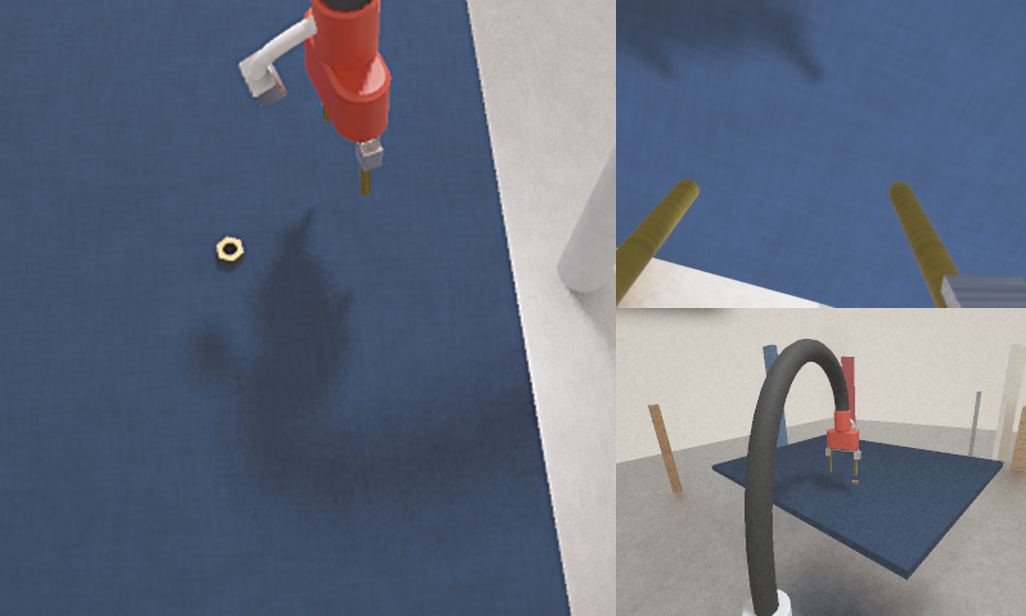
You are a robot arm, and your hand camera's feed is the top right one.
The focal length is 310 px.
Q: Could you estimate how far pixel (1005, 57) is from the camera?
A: ~21.5 centimetres
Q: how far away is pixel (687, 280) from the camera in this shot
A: ~112.0 centimetres
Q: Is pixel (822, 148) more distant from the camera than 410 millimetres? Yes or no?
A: no
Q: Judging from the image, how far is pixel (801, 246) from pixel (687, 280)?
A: ~103.3 centimetres
